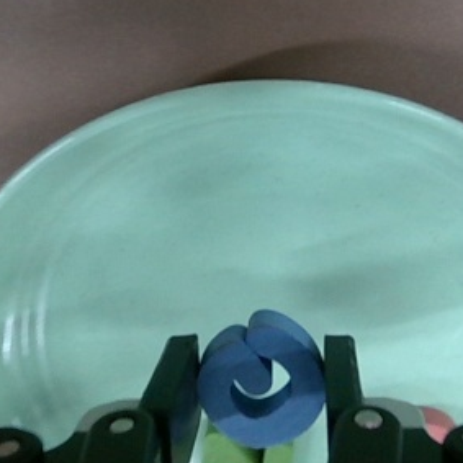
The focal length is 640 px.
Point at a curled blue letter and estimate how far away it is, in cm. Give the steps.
Position in the image: (259, 378)
Edges: (230, 325), (294, 438)
Size in pixels = √((294 - 230)² + (438 - 325)²) = 130 px
Physical size ≈ 3.0 cm
Depth = focal length · physical size / size in pixels = 640 · 3.0 / 130 = 14.8 cm
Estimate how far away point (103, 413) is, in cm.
12.5
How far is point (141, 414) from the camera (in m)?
0.12
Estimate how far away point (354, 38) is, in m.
0.17
